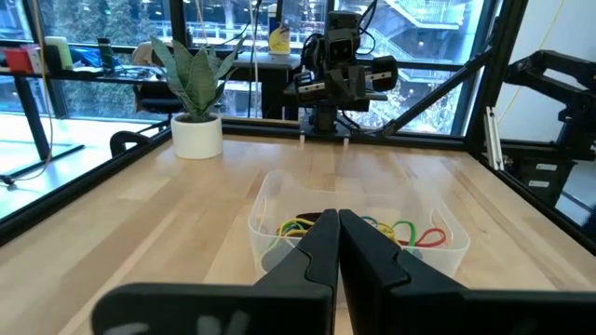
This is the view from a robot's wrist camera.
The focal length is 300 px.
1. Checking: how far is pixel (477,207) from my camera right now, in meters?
0.481 m
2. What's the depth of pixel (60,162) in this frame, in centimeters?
247.5 cm
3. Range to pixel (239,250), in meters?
0.352 m
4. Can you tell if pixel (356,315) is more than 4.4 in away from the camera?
No
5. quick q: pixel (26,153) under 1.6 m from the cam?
No
